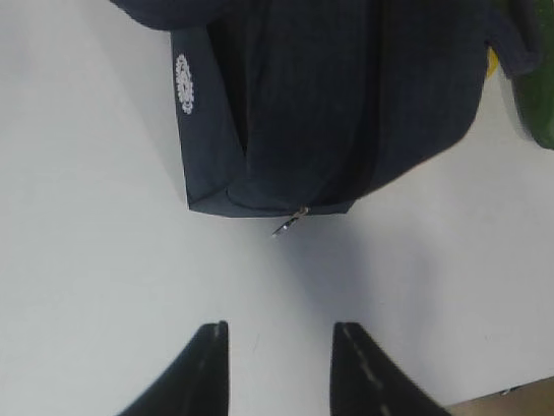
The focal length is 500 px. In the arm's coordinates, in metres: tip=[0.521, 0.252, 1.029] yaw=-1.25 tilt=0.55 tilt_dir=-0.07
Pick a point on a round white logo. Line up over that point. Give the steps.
Round white logo: pixel (183, 73)
Going straight down, the gripper lands at: (202, 324)
Gap right in the picture ≈ -0.019 m
Gap up in the picture ≈ 0.153 m
Picture right, in the arm's axes = (cos(yaw), sin(yaw)) = (cos(-1.25), sin(-1.25)) = (0.315, -0.949)
Picture up, in the arm's axes = (-sin(yaw), cos(yaw)) = (0.949, 0.315)
Move = gap right × picture right + gap up × picture up = -0.019 × (0.315, -0.949) + 0.153 × (0.949, 0.315) = (0.139, 0.066) m
New position = tip + move = (0.521, 0.252) + (0.139, 0.066) = (0.660, 0.318) m
Distance to move = √(0.139² + 0.066²) = 0.154 m
Lined up to begin with (within 0.02 m)? 0.154 ≥ 0.02, so no
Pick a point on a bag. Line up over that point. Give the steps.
Bag: pixel (314, 101)
Going straight down, the gripper lands at: (202, 324)
Gap right in the picture ≈ 0.029 m
Gap up in the picture ≈ 0.096 m
Picture right, in the arm's axes = (cos(yaw), sin(yaw)) = (cos(-1.25), sin(-1.25)) = (0.315, -0.949)
Picture up, in the arm's axes = (-sin(yaw), cos(yaw)) = (0.949, 0.315)
Move = gap right × picture right + gap up × picture up = 0.029 × (0.315, -0.949) + 0.096 × (0.949, 0.315) = (0.100, 0.003) m
New position = tip + move = (0.521, 0.252) + (0.100, 0.003) = (0.621, 0.255) m
Distance to move = √(0.100² + 0.003²) = 0.100 m
Lined up to begin with (within 0.02 m)? 0.100 ≥ 0.02, so no
